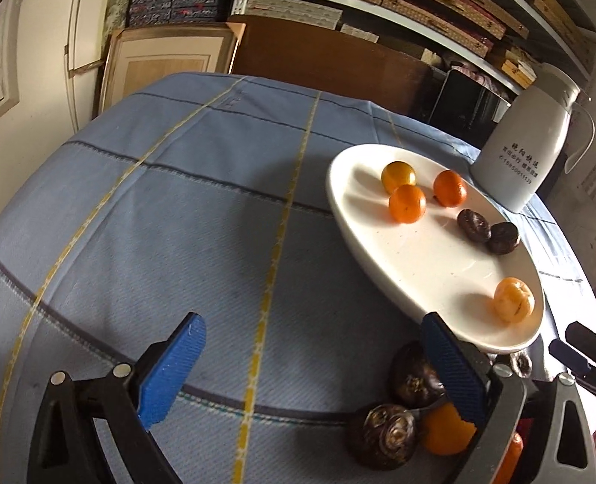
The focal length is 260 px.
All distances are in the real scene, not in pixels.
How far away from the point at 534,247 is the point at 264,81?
0.595 m

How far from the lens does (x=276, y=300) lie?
0.533 ft

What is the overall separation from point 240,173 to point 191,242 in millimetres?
93

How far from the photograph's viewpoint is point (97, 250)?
0.149 meters

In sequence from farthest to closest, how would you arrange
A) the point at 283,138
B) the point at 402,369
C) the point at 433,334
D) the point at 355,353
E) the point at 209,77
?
the point at 209,77
the point at 283,138
the point at 355,353
the point at 402,369
the point at 433,334

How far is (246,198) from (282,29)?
3.299 ft

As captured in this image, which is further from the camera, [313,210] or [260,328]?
[313,210]

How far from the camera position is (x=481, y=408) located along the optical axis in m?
0.052

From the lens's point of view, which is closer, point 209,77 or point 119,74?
point 209,77

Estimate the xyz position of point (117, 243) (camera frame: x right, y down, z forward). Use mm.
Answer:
(-130, 1, 157)

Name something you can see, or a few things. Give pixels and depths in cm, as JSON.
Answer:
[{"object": "white jug", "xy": [526, 149], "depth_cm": 29.8}, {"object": "white plate", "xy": [423, 269], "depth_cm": 19.7}, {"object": "pale orange fruit", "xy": [514, 300], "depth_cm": 15.6}]

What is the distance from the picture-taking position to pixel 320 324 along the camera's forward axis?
157 millimetres

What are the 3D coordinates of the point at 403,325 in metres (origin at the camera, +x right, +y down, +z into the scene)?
(0.073, 0.059, 0.168)

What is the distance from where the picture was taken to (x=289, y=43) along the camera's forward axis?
842 mm

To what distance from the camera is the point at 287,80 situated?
0.948 meters

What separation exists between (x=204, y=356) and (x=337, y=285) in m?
0.100

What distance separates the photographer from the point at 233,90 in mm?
396

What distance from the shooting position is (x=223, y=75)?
1.473 feet
